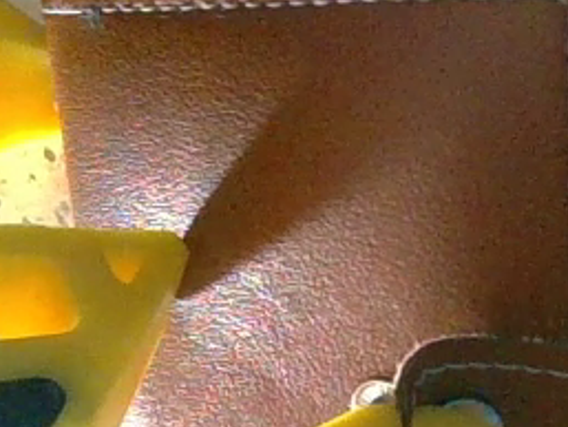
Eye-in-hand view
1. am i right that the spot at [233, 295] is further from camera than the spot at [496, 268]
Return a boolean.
True
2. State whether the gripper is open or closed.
It looks open.
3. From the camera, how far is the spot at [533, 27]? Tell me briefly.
About 8.3 centimeters.
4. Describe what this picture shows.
A close-up of a brown leather item with pale stitching and a strap with metal hardware at the lower right, with yellow gripper parts at the left and bottom edges and a shadow across the leather.
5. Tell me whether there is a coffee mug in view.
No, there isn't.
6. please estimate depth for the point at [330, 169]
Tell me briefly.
Its depth is about 10.0 centimeters.
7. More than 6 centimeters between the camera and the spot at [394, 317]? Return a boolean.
True
